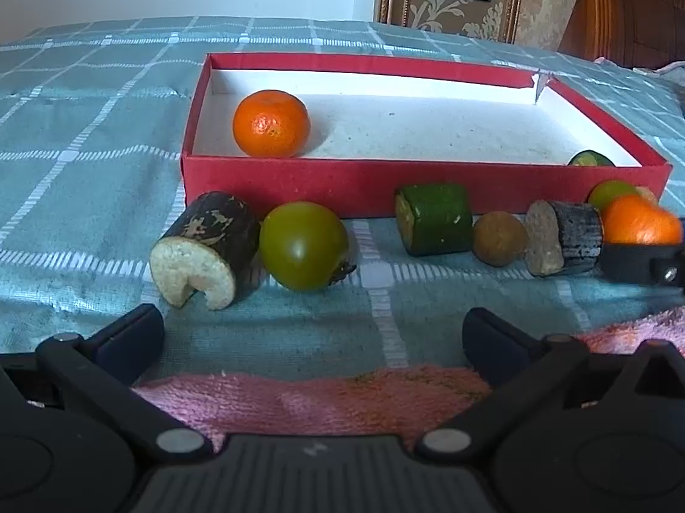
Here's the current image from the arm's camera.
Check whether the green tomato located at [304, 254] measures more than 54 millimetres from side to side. no
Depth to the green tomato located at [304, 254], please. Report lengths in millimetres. around 163 millimetres
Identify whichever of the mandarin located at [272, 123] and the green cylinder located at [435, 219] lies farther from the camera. the mandarin
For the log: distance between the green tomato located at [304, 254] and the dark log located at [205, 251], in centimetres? around 3.6 centimetres
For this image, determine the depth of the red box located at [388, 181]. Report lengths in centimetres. around 20.8 centimetres
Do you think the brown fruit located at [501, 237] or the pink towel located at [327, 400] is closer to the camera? the pink towel
